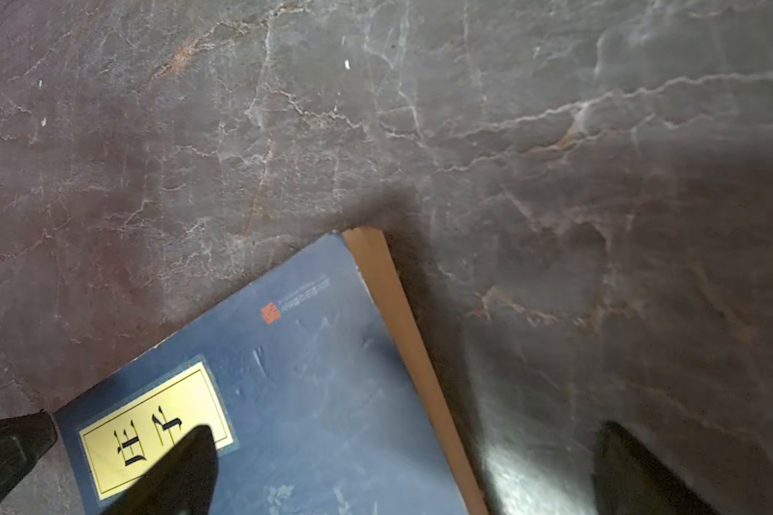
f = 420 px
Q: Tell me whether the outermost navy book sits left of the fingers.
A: Yes
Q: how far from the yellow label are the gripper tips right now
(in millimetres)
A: 150 mm
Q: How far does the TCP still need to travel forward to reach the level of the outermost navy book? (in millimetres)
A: 19 mm
